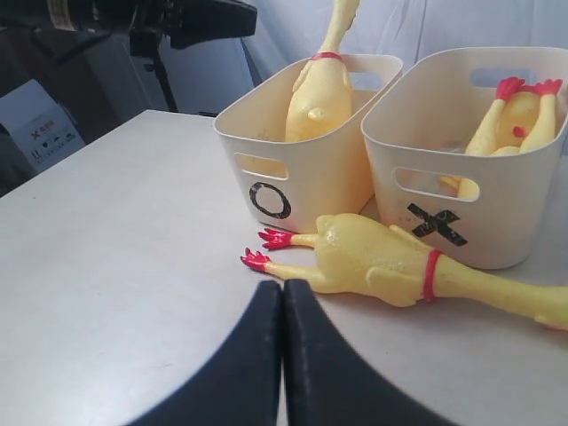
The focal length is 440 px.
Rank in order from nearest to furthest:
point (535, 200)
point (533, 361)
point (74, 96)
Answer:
point (533, 361) → point (535, 200) → point (74, 96)

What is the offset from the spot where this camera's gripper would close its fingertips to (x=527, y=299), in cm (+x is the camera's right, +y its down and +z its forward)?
(19.8, 5.2, 23.5)

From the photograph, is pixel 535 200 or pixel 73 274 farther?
pixel 73 274

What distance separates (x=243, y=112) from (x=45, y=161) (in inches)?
50.69

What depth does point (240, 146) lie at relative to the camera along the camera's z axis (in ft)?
1.575

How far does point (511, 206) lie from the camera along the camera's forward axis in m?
0.377

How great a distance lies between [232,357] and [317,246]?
362 mm

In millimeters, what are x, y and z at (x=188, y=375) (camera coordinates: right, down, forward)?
(-89, 172, 419)

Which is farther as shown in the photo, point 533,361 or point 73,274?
point 73,274

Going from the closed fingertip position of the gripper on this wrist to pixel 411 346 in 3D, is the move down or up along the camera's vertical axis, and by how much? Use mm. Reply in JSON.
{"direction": "down", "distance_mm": 103}

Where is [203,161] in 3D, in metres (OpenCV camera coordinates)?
(-0.140, -0.059, 0.774)

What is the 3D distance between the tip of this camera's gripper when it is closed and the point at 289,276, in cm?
35.7

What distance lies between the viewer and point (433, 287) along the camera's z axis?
37.4cm

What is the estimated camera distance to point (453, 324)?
39.8 cm

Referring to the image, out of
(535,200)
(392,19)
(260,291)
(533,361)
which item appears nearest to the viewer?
(260,291)

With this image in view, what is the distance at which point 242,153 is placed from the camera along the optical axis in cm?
48.4

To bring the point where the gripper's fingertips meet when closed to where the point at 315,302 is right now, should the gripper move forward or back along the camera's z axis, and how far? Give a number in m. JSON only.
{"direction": "back", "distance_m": 0.021}

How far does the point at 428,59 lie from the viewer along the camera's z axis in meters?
0.543

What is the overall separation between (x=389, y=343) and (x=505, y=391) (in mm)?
96

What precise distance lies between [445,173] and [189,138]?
59.6 cm

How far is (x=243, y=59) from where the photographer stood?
1066 mm

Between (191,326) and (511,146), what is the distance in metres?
0.386

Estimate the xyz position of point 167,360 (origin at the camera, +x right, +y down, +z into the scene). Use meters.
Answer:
(-0.115, 0.166, 0.439)

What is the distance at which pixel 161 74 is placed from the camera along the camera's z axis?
1.098 m

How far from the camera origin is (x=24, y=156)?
152.4cm

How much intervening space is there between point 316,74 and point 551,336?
382mm
